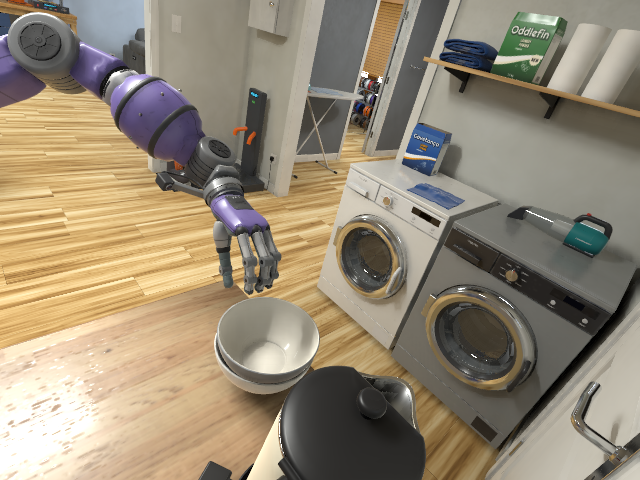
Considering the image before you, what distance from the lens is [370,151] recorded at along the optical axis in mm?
5184

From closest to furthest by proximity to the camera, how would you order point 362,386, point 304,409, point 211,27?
1. point 304,409
2. point 362,386
3. point 211,27

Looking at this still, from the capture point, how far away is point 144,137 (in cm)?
55.2

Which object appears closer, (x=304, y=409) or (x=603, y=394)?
(x=304, y=409)

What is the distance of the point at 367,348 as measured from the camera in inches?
74.98

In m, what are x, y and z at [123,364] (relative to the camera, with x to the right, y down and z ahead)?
(-0.290, 0.184, 0.516)

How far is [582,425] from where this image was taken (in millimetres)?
461

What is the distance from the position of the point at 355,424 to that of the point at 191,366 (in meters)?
0.352

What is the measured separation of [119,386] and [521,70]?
5.736 ft

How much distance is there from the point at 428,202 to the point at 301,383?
1.406 meters

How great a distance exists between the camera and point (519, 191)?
179.5cm

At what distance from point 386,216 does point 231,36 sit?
2.335 meters

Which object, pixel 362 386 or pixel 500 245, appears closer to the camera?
pixel 362 386

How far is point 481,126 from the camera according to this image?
1.864 meters

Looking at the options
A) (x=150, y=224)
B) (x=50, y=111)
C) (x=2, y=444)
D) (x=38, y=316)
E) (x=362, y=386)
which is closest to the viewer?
(x=362, y=386)

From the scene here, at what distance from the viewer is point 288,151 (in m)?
3.086

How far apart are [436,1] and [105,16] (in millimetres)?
4981

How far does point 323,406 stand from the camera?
0.281 metres

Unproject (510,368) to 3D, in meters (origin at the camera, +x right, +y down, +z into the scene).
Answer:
(0.750, 0.506, 1.379)

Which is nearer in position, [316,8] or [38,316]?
[38,316]

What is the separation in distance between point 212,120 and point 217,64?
483mm

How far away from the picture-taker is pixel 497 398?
1.481 meters

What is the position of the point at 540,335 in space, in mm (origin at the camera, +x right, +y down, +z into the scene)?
(822, 356, 1307)
